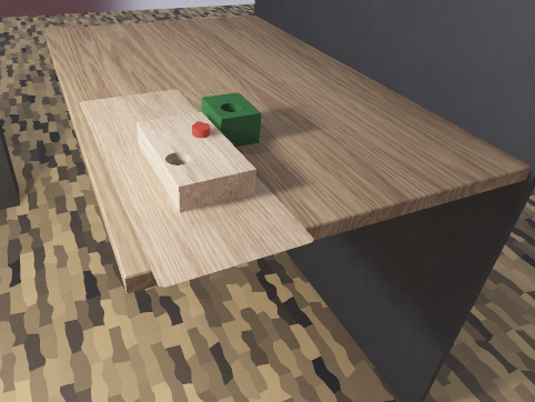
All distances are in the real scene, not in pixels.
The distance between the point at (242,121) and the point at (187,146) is 12cm.
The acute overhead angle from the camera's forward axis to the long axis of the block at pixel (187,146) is 33°.
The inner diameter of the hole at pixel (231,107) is 4cm.
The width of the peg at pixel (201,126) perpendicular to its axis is 3cm.
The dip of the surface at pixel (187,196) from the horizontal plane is 90°.
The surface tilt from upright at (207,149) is 90°.
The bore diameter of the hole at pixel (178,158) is 4cm.
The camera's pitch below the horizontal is 36°.
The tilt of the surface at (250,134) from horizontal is 90°.
